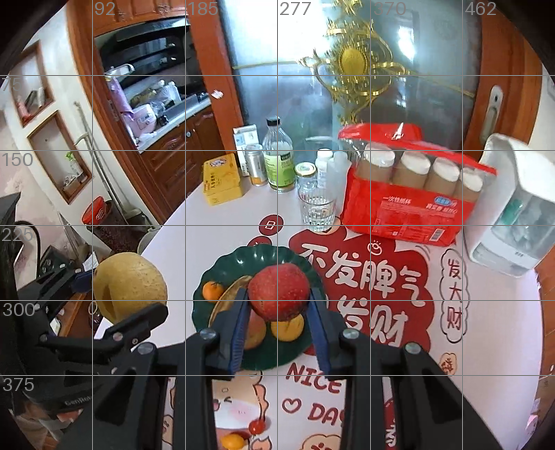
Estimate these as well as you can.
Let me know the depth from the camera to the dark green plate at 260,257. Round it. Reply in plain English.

Around 42 cm.

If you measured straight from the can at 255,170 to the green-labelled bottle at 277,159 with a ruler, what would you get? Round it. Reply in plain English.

About 10 cm apart.

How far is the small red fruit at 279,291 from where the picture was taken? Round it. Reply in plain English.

Somewhere near 11 cm.

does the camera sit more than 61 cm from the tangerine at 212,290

No

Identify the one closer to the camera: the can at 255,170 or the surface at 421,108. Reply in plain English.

That's the surface at 421,108.

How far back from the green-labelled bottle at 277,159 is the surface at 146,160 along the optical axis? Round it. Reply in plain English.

It's 59 cm deeper.

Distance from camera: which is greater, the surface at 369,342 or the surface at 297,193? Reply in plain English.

It would be the surface at 297,193.

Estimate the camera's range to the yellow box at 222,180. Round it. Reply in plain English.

Close to 55 cm.

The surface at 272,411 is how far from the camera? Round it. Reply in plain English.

Around 26 cm.

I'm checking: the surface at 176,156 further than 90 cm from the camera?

Yes

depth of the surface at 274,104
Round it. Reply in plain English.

Looks like 49 cm.

